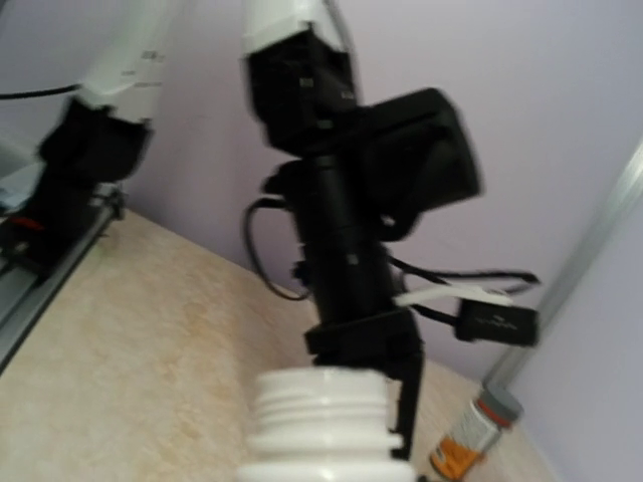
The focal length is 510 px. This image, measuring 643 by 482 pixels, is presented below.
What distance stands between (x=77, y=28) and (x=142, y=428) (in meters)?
0.55

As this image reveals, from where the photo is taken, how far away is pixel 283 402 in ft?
0.28

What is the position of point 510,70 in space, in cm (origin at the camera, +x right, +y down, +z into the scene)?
(30.4, -26.7, 75.1)

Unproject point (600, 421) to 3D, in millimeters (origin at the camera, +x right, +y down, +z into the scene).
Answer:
(434, 275, 700)

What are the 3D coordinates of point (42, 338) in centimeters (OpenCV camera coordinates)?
(-21.1, 7.5, 36.3)

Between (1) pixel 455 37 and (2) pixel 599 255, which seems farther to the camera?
(2) pixel 599 255

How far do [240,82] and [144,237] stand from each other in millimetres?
253

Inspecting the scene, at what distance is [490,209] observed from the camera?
0.83 metres

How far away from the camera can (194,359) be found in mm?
463

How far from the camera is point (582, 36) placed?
0.75 metres

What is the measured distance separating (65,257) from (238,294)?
233 mm

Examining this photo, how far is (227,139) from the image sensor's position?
0.72 meters

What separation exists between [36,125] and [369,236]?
58.3 cm

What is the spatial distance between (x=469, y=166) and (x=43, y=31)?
626 mm

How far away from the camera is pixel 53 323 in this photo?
1.268 feet

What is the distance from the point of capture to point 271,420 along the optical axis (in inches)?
3.46

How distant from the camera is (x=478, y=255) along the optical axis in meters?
0.85

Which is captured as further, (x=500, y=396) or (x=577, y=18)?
(x=577, y=18)

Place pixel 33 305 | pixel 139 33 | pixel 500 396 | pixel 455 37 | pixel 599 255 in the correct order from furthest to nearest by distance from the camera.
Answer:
pixel 599 255 → pixel 455 37 → pixel 500 396 → pixel 139 33 → pixel 33 305

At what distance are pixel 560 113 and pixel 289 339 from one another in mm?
573

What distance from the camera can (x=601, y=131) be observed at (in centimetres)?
81.1

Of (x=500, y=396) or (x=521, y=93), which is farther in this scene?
(x=521, y=93)

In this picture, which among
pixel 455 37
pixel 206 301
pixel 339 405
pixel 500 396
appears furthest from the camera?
pixel 455 37
